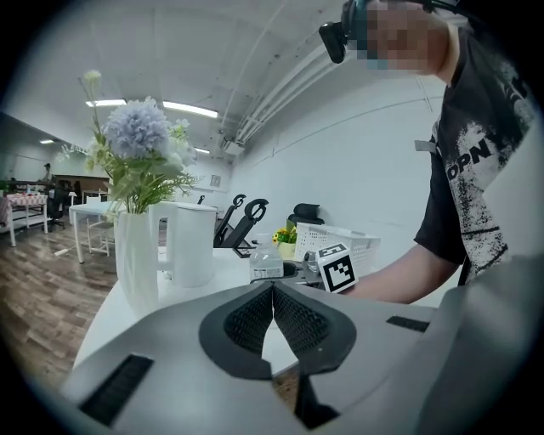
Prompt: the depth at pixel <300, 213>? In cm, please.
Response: 150

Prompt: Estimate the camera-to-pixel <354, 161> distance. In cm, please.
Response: 108

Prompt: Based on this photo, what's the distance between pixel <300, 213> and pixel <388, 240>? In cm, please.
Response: 94

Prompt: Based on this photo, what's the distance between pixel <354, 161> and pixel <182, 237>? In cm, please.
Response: 145

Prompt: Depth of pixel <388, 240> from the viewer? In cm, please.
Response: 79

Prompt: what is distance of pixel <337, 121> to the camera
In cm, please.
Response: 124

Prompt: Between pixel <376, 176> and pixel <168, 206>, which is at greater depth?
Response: pixel <376, 176>

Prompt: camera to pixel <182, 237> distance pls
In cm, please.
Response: 28

